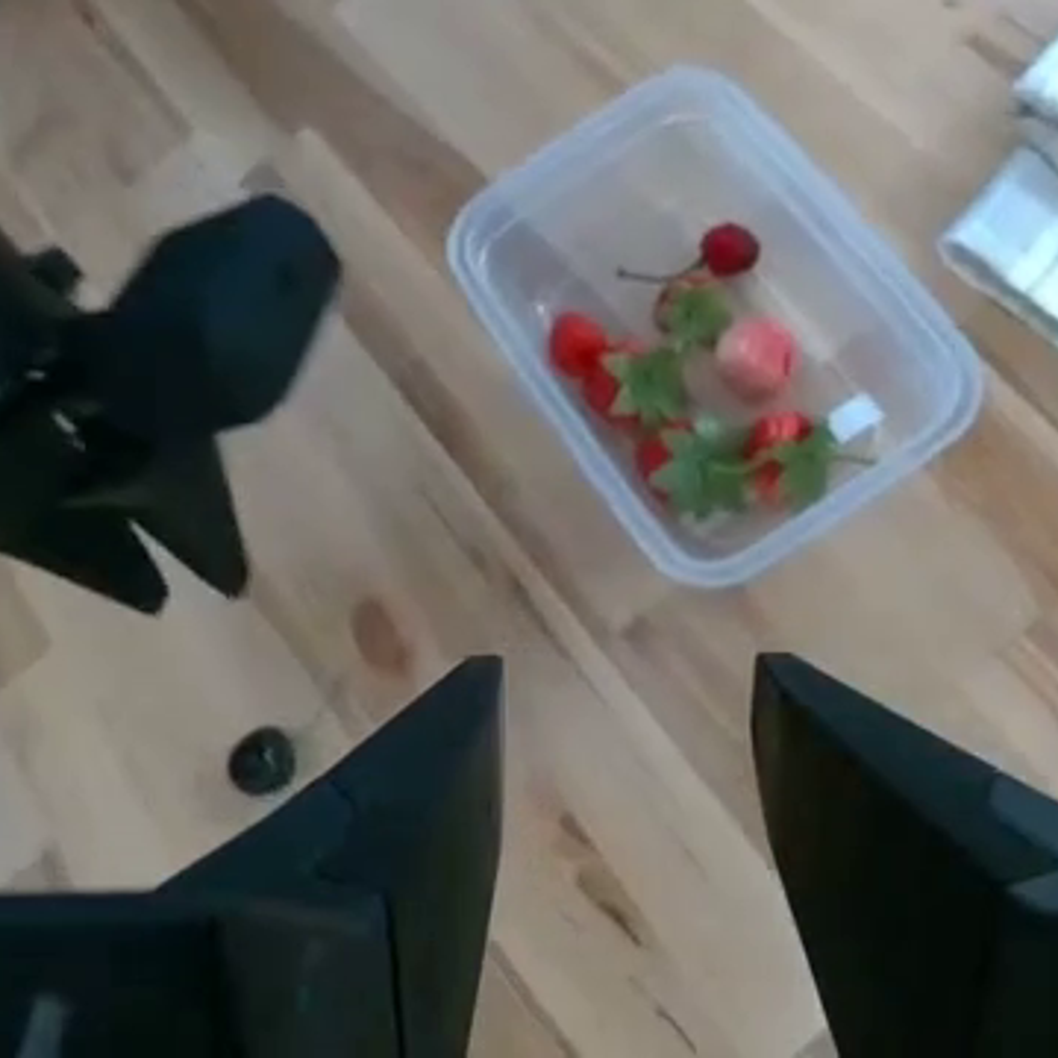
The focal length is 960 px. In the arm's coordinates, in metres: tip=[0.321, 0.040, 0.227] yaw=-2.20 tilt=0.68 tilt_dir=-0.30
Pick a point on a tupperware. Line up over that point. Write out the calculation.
Tupperware: pixel (709, 324)
Spot straight below the gripper: (754, 772)
Gap right in the image: about -0.008 m
Gap up in the image: about 0.169 m
Image right, in the arm's axes = (cos(yaw), sin(yaw)) = (cos(-2.20), sin(-2.20)) = (-0.589, -0.808)
Image up, in the arm's axes = (-sin(yaw), cos(yaw)) = (0.808, -0.589)
Move = gap right * image right + gap up * image up = -0.008 * (-0.589, -0.808) + 0.169 * (0.808, -0.589) = (0.141, -0.093) m
New position = tip + move = (0.321, 0.040) + (0.141, -0.093) = (0.462, -0.053) m
Length of the move = sqrt(0.141^2 + (-0.093)^2) = 0.169 m
Lined up before the move (within 0.02 m)? 0.169 >= 0.02, so no
